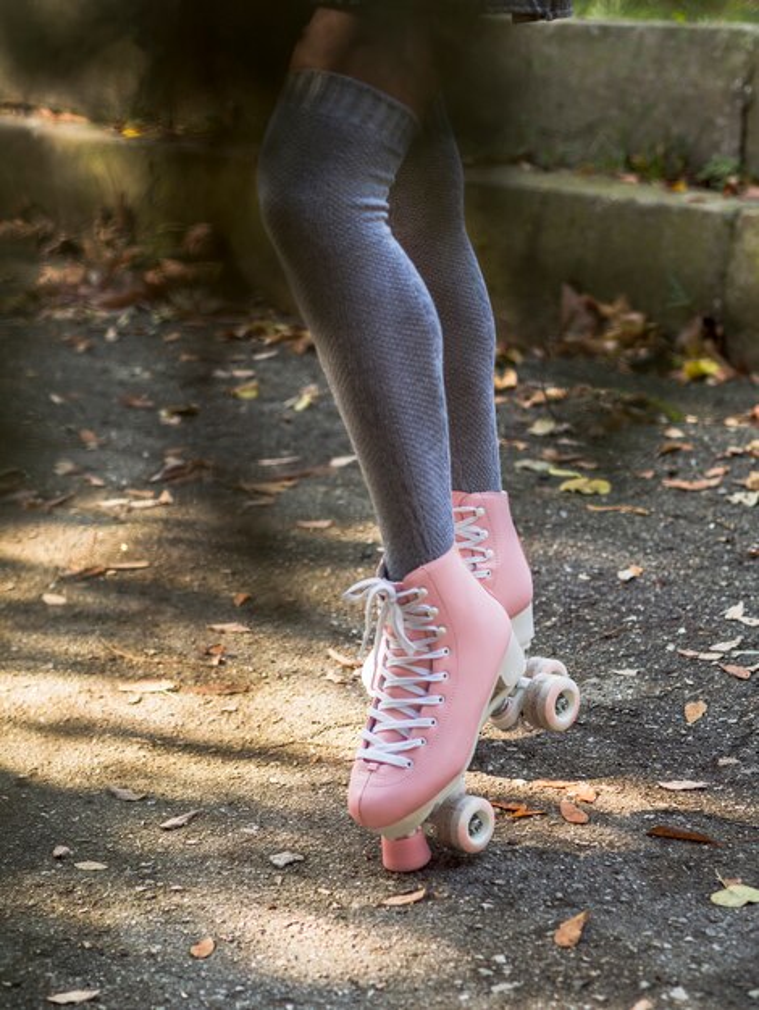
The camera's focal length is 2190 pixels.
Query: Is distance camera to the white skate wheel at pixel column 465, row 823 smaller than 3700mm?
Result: Yes
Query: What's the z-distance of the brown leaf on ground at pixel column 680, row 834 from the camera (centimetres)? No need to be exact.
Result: 218
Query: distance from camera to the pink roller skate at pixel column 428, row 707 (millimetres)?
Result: 2085
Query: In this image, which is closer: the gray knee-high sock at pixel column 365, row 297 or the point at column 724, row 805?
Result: gray knee-high sock at pixel column 365, row 297
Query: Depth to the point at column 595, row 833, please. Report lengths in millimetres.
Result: 2199
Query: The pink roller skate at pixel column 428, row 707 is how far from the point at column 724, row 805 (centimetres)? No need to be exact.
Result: 37
